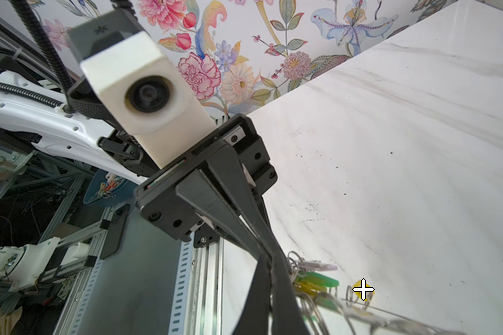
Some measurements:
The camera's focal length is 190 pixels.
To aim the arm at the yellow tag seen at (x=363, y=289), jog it 14.0 centimetres right and 20.1 centimetres down.
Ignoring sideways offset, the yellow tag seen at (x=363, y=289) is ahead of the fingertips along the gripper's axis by 10.5 centimetres.
